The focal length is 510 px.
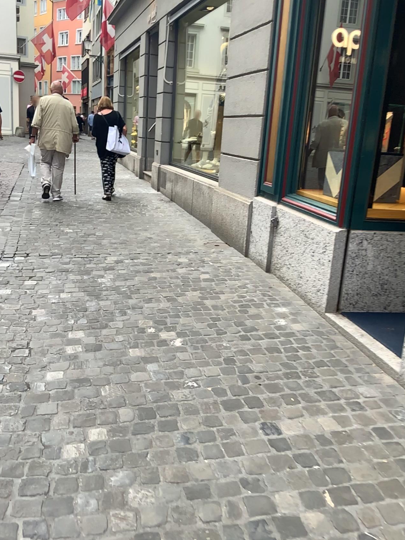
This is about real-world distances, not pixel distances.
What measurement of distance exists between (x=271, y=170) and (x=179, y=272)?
1.17 metres

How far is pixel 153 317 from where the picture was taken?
135 inches

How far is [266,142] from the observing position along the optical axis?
4.39 meters

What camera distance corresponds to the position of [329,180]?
434cm

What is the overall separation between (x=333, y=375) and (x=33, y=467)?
159 cm

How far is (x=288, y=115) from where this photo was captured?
4253 millimetres

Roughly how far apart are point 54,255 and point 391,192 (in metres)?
2.98

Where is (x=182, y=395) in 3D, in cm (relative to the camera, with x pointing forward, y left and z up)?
(252, 10, -61)

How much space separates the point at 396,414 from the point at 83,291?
7.69ft

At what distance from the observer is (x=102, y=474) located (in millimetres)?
1936

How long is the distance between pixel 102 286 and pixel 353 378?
2.03m

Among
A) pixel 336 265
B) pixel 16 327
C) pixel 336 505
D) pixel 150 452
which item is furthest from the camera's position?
pixel 336 265

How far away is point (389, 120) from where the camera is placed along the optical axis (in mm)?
4261

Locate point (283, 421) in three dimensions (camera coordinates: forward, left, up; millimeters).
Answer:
(2345, -365, -684)

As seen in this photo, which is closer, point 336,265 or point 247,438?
point 247,438

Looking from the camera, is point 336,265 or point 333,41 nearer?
point 336,265

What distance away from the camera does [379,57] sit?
3.13 metres

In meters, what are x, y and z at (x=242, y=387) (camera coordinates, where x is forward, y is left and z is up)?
(2.62, -0.20, -0.59)

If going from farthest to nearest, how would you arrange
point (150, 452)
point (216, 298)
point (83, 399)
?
point (216, 298) > point (83, 399) > point (150, 452)

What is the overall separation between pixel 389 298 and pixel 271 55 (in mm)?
2213

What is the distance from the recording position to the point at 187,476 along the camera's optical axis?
1956 mm

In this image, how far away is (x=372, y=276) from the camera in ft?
11.6
